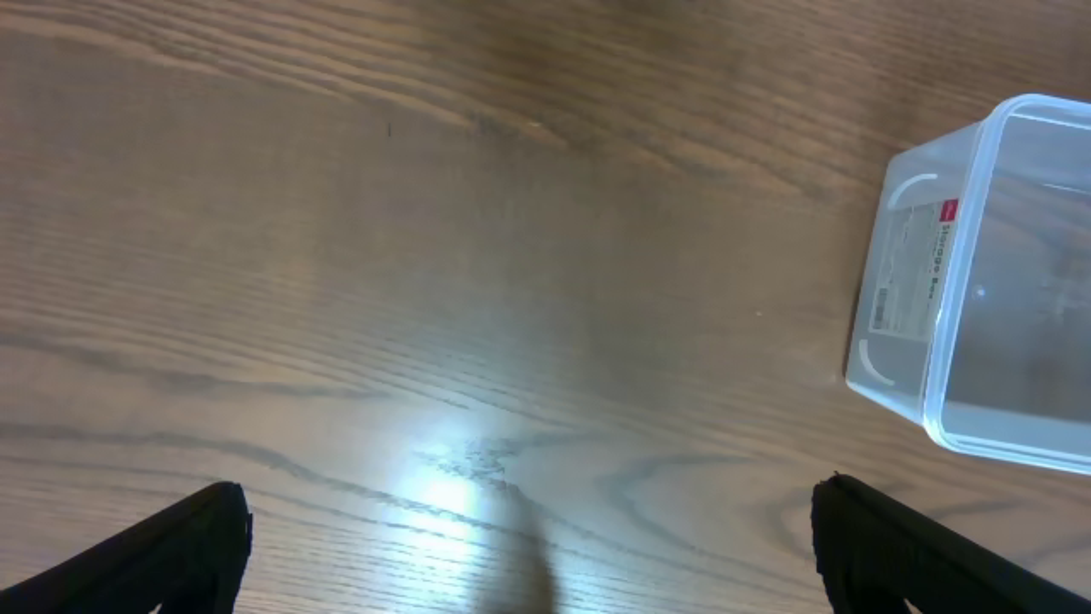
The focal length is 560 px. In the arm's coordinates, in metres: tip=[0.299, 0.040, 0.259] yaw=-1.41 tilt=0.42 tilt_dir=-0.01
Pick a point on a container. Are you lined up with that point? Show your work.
Container: at (972, 330)
Spot straight below the gripper: (518, 340)
Error right in the image ≈ 0.317 m
Error up in the image ≈ 0.007 m
Image right, in the arm's axes = (cos(yaw), sin(yaw)) = (cos(-1.41), sin(-1.41)) = (0.160, -0.987)
Image up, in the arm's axes = (-sin(yaw), cos(yaw)) = (0.987, 0.160)
Move = error right × image right + error up × image up = 0.317 × (0.160, -0.987) + 0.007 × (0.987, 0.160) = (0.058, -0.312) m
New position = tip + move = (0.299, 0.040) + (0.058, -0.312) = (0.357, -0.272) m
Distance to move = √(0.058² + (-0.312)²) = 0.317 m
Lined up (within 0.02 m)? 0.317 ≥ 0.02, so no
